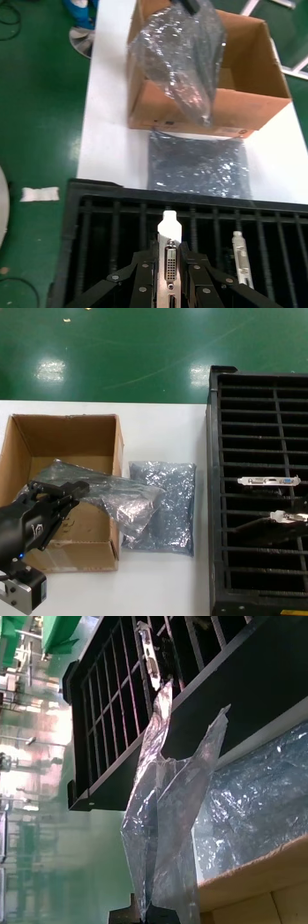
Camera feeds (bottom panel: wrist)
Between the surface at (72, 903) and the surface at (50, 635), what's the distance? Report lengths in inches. 102.6 in.
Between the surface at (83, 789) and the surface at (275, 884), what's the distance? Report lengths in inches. 15.9 in.
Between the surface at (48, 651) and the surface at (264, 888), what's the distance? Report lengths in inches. 68.8 in.
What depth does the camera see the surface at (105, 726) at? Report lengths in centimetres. 66.7 cm.
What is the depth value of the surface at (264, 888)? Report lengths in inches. 17.0 in.
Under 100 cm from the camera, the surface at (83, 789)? Yep.
